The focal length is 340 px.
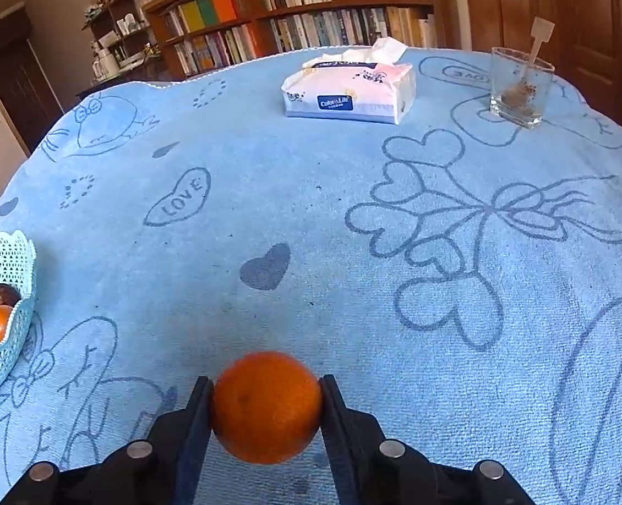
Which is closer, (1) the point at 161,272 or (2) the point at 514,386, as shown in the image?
(2) the point at 514,386

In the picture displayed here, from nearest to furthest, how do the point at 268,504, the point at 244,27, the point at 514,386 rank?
the point at 268,504
the point at 514,386
the point at 244,27

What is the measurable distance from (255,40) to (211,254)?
5.118 ft

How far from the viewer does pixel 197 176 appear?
0.304 m

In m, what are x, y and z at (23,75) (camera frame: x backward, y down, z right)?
(-3.260, -3.006, -4.177)

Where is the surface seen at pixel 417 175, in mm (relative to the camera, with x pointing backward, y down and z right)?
(-249, -61, 83)

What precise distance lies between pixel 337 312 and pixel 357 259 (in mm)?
38

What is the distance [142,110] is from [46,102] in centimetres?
547.6

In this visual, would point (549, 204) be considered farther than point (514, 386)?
Yes

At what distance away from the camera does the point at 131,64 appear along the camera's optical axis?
1702 millimetres

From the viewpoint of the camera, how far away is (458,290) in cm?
17.4

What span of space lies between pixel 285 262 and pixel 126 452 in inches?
6.14

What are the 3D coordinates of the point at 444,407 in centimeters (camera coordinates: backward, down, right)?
(-13.2, 6.6, 6.2)

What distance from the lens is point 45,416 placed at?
0.145 m

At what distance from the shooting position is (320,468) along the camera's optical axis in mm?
122

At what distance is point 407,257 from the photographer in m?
0.196

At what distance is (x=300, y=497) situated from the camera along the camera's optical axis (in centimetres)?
11.2

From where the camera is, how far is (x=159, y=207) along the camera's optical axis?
0.281 metres

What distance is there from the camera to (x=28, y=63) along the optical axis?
3.277 metres

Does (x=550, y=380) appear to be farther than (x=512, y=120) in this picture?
No

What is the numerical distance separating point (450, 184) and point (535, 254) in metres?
0.083

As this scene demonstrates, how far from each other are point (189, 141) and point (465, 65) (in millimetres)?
402

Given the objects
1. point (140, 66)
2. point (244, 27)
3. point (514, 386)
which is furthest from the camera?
point (140, 66)
